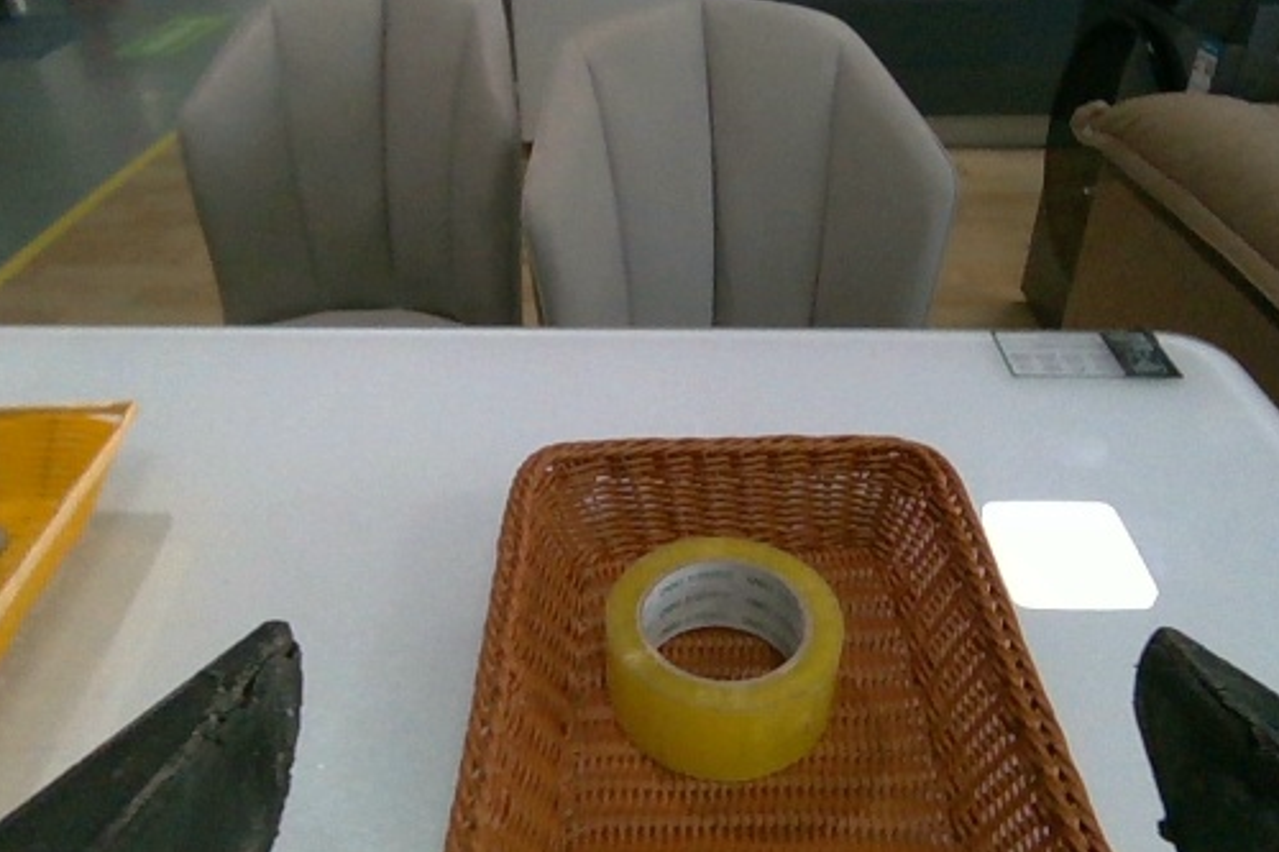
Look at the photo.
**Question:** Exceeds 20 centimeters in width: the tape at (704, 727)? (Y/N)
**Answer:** N.

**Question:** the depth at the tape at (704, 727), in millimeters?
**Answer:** 448 millimeters.

